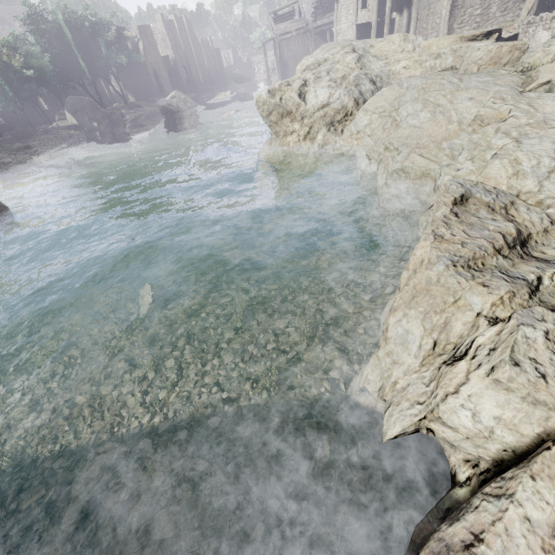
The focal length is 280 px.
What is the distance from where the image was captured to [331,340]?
165 inches

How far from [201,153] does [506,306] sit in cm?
1566

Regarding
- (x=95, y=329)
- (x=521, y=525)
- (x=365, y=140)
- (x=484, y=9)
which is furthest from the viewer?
(x=484, y=9)

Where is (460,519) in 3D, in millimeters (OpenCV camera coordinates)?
(884, 1164, 1338)

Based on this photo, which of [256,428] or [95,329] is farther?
[95,329]

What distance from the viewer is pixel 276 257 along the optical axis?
7.96 metres

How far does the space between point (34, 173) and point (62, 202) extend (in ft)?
22.3

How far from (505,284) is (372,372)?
55.9 inches

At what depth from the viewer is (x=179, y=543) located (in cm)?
269

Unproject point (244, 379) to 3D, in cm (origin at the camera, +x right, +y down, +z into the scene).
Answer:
(-47, 147, 400)

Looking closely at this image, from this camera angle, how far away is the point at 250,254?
773cm

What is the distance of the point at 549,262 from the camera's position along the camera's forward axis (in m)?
2.83

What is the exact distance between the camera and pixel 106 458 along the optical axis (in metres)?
3.53

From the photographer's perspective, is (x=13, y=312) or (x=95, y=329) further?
(x=13, y=312)

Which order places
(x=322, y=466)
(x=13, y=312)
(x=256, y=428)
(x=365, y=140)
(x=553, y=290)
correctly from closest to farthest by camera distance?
(x=553, y=290) < (x=322, y=466) < (x=256, y=428) < (x=13, y=312) < (x=365, y=140)

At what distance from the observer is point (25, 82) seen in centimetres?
3014

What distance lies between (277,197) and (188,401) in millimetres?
7936

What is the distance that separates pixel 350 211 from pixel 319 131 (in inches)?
130

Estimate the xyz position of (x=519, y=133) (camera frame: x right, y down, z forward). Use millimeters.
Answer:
(3620, -2156, 4145)

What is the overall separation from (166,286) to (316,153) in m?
6.81

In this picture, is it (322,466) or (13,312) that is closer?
(322,466)

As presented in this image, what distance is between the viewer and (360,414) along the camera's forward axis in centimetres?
310

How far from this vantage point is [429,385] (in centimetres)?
227
